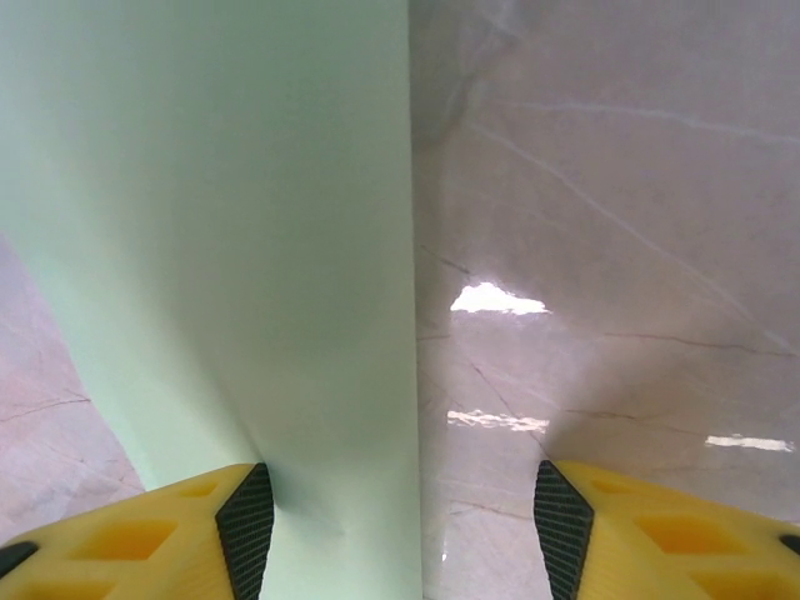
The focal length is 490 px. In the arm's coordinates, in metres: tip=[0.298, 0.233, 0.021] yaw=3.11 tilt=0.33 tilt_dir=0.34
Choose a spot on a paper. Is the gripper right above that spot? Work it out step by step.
Paper: at (225, 250)
Spot straight below the gripper: (412, 458)
Offset right in the picture ≈ -0.030 m
Offset up in the picture ≈ 0.044 m
Picture right, in the arm's axes = (cos(yaw), sin(yaw)) = (cos(3.11), sin(3.11)) = (-1.000, 0.032)
Picture up, in the arm's axes = (-sin(yaw), cos(yaw)) = (-0.032, -1.000)
Move = offset right × picture right + offset up × picture up = -0.030 × (-1.000, 0.032) + 0.044 × (-0.032, -1.000) = (0.029, -0.045) m
New position = tip + move = (0.298, 0.233) + (0.029, -0.045) = (0.327, 0.188) m
Length of the move = √(0.029² + (-0.045)²) = 0.054 m
Lined up (within 0.02 m)? 0.054 ≥ 0.02, so no
